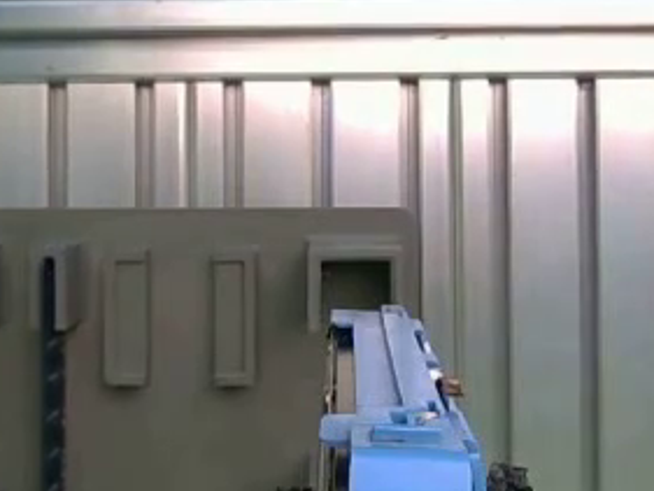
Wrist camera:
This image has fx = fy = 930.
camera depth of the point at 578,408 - 42.3cm
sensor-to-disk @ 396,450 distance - 14.7cm
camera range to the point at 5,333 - 41.1cm
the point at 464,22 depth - 40.4cm
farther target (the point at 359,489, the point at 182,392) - the point at 182,392
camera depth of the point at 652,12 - 40.3cm
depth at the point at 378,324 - 25.0cm
